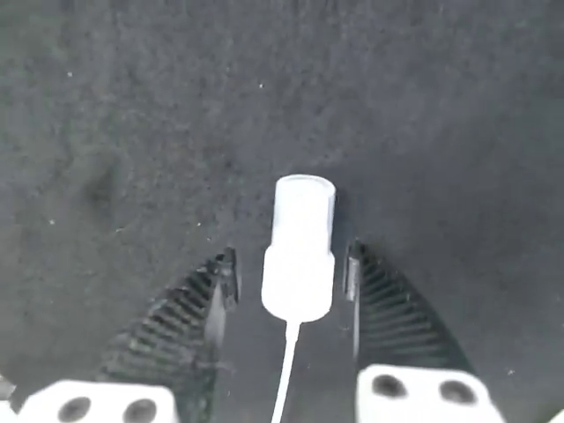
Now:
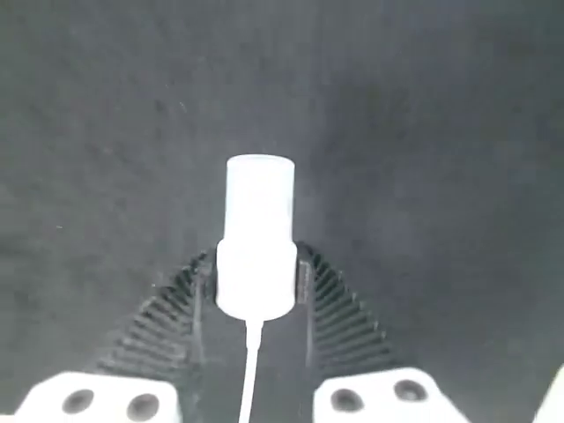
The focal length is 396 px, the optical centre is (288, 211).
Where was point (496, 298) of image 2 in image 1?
[481, 304]
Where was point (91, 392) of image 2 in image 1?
on the gripper
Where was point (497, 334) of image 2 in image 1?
[472, 344]
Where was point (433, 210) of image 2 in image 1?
[432, 185]
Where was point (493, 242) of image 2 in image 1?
[495, 239]
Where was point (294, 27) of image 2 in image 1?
out of view
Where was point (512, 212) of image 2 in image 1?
[526, 207]
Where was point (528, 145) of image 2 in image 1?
out of view
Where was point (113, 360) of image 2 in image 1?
on the gripper
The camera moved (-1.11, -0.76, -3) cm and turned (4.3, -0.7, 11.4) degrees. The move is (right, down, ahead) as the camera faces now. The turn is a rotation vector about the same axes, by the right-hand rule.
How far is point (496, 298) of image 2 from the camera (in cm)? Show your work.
In image 1: (481, 304)
Lens distortion: small
Corrected for the turn = (481, 304) rotated by (-4.3, 0.7, -11.4) degrees = (508, 295)
Shift in x = 508 - 496 = 12 px
Pixels from centre = 508 - 288 = 220 px
Depth = (focal length * move right - pixels from centre * move ahead) / shift = (396 * (-1.11) - 220 * (-3)) / 12 = (-439.56 - (-660)) / 12 = 220.44 / 12 = 18.4 cm
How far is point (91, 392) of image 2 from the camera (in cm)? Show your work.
In image 1: it moves with the camera, so can't triangulate
Depth ~ 7.6 cm
